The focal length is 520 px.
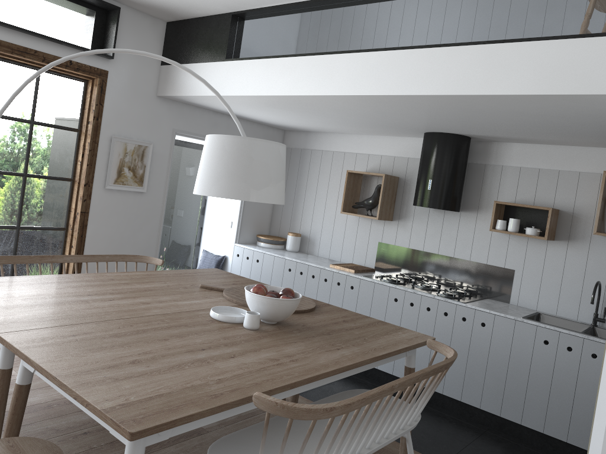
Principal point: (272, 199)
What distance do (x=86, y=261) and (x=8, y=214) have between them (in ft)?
3.38

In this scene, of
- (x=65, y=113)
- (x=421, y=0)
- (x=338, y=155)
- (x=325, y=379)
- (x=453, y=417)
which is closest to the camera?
(x=325, y=379)

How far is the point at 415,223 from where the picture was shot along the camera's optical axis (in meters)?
5.16

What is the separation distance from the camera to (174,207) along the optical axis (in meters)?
6.01

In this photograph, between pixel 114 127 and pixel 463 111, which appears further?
pixel 114 127

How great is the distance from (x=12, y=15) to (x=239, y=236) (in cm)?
317

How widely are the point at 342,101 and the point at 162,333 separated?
2189 mm

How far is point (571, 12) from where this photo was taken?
2.73 m

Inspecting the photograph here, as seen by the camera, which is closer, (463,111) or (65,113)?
(463,111)

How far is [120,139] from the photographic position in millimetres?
4671

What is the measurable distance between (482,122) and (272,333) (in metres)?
2.29

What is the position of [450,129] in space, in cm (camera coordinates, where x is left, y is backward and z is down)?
(-148, -436, -58)

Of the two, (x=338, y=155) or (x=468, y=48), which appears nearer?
(x=468, y=48)

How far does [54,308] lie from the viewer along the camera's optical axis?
251cm

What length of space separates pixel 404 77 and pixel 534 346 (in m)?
2.25

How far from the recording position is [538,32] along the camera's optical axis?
283cm

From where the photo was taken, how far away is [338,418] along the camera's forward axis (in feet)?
7.93

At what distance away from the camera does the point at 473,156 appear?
4844 mm

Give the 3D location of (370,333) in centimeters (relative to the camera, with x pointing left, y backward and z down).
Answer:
(-54, -289, 74)

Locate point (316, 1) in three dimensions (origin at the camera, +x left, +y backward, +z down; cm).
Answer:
(-31, -375, -142)

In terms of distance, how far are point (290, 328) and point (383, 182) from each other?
2.67 metres

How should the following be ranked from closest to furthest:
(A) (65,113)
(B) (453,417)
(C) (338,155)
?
(B) (453,417) < (A) (65,113) < (C) (338,155)

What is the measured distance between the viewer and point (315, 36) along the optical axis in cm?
383
